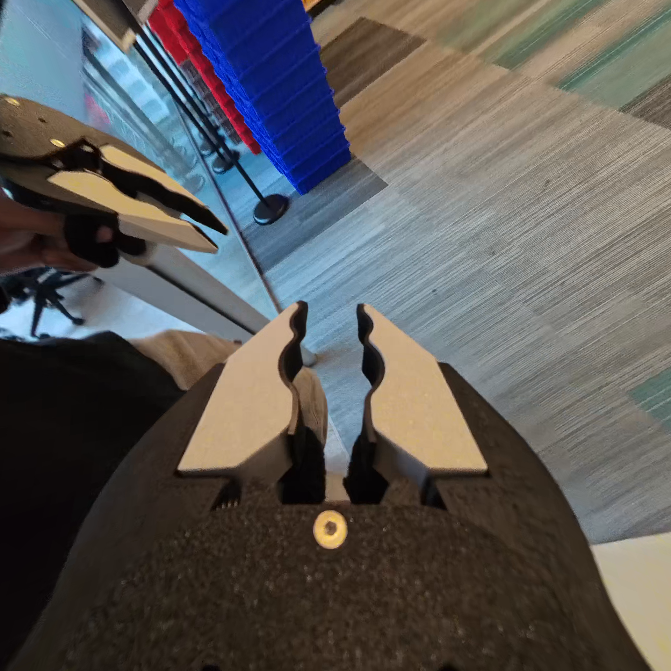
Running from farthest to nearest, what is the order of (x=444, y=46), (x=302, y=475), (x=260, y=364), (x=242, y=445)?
(x=444, y=46)
(x=302, y=475)
(x=260, y=364)
(x=242, y=445)

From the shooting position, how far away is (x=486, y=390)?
1.04 metres

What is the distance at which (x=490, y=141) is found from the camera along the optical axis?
1.46 meters

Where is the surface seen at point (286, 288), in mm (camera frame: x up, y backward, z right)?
(263, -1564, -273)

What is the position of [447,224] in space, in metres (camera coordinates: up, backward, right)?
(0.537, -1.366, 0.542)

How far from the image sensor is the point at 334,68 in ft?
7.41

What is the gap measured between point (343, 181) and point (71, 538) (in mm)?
1901

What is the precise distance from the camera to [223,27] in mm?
1108

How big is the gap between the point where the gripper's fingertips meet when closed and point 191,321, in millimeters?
751

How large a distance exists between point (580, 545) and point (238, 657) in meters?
0.06

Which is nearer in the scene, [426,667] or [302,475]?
[426,667]

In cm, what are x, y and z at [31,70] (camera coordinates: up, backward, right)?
(66.6, -70.8, -76.4)

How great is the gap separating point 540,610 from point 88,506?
29.4cm

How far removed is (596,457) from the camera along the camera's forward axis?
2.860 feet

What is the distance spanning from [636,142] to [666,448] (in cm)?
124.7

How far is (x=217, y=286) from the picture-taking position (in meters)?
0.76

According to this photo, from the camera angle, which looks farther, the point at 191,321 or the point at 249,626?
the point at 191,321

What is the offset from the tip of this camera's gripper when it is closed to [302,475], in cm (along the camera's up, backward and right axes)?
(-15.1, -12.0, -3.1)

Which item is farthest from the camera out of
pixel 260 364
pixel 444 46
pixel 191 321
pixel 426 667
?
pixel 444 46

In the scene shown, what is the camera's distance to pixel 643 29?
1383mm

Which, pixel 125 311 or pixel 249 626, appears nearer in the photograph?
pixel 249 626

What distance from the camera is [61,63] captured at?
2.914 feet

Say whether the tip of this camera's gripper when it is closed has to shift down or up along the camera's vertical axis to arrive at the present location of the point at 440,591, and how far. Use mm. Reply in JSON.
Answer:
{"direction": "down", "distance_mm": 54}

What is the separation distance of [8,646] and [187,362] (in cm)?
23.7

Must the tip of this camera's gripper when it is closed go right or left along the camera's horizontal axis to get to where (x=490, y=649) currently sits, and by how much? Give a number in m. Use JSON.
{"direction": "right", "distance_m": 0.022}

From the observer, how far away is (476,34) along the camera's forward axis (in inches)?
71.19
